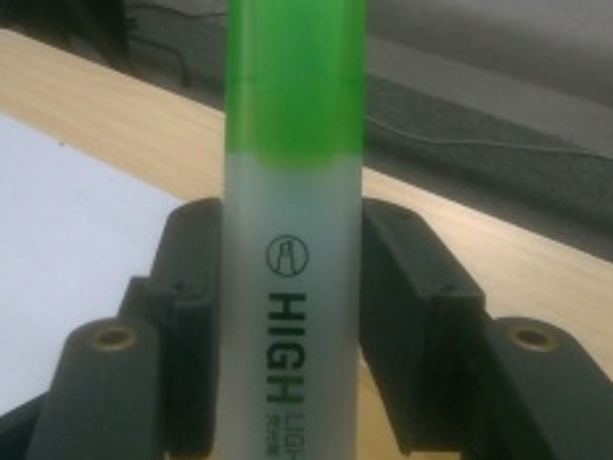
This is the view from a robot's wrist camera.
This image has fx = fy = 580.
* **green-capped highlighter position in the image:** 294,220
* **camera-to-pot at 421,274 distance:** No pot in view
